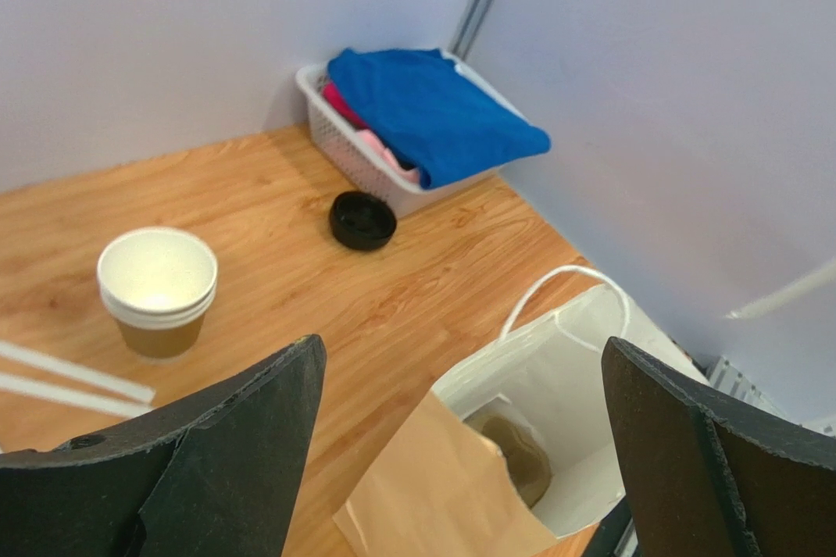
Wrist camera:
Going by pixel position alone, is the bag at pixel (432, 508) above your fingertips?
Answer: No
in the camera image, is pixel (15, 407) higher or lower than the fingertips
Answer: Lower
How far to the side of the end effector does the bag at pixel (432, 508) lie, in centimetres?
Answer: Left 2.2 centimetres
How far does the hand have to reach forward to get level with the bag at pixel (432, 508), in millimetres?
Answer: 22 millimetres
